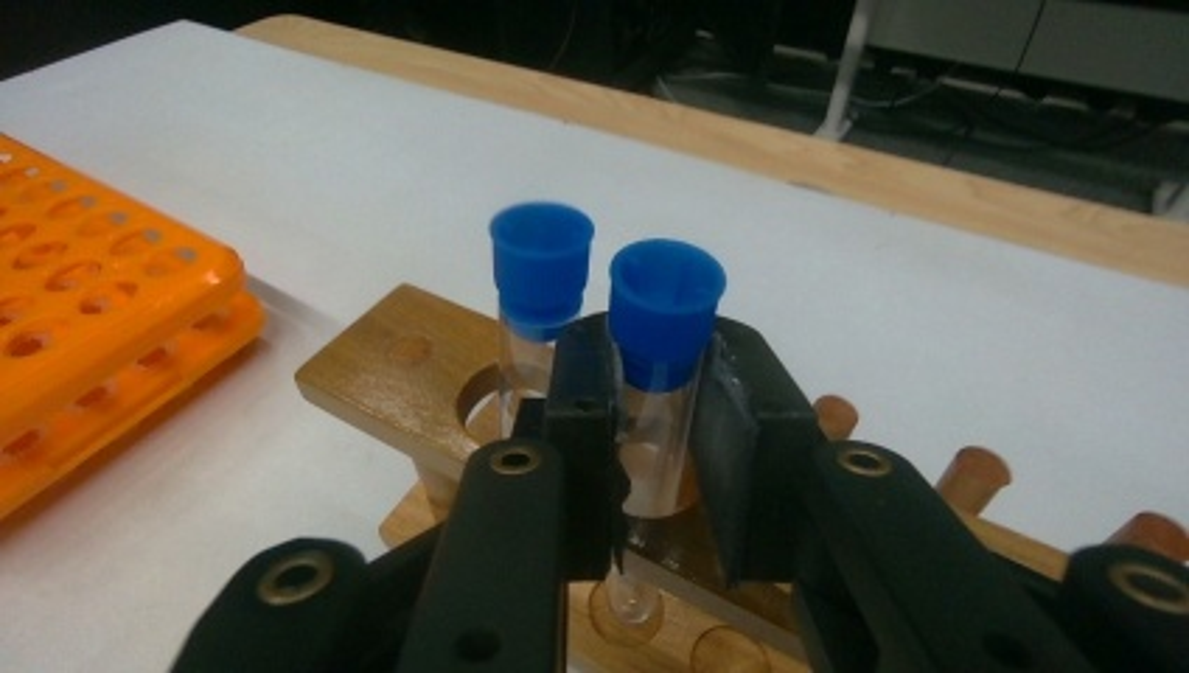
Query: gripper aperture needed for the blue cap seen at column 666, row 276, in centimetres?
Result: 1.2 centimetres
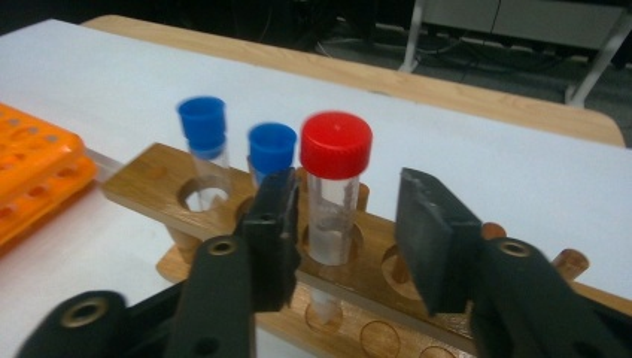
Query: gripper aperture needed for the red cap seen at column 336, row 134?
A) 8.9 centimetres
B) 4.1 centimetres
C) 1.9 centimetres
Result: C) 1.9 centimetres
